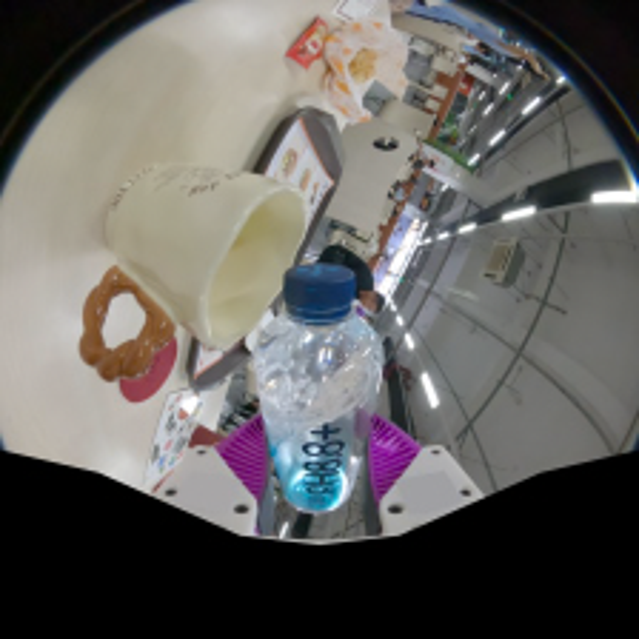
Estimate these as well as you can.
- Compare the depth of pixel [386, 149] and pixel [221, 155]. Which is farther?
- pixel [386, 149]
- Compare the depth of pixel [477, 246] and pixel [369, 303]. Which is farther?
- pixel [477, 246]
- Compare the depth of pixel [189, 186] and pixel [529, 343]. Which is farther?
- pixel [529, 343]
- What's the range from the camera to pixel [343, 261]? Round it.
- approx. 2.4 m
